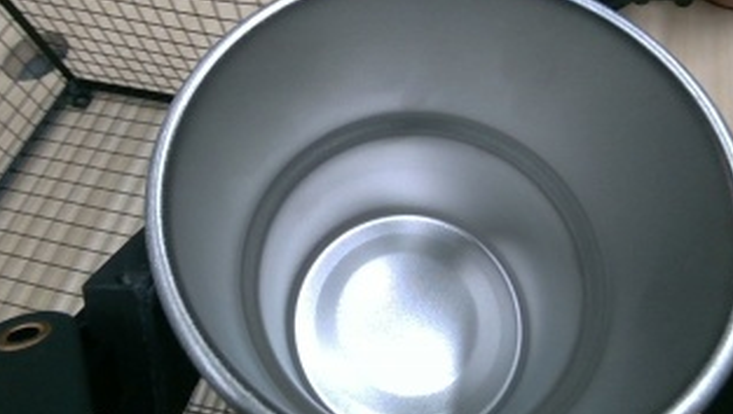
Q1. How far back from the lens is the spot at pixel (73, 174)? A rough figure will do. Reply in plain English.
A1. About 335 mm.

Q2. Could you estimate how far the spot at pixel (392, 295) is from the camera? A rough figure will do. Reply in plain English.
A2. That's 111 mm.

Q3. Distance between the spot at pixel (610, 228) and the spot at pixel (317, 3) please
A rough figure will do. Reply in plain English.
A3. Looks like 59 mm.

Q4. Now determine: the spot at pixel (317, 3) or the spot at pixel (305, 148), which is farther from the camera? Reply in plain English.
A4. The spot at pixel (305, 148), by depth.

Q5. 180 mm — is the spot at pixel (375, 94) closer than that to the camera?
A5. Yes

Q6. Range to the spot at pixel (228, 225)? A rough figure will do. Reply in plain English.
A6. Its depth is about 82 mm.

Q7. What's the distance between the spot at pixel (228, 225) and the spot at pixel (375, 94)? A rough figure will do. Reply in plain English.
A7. Roughly 35 mm.

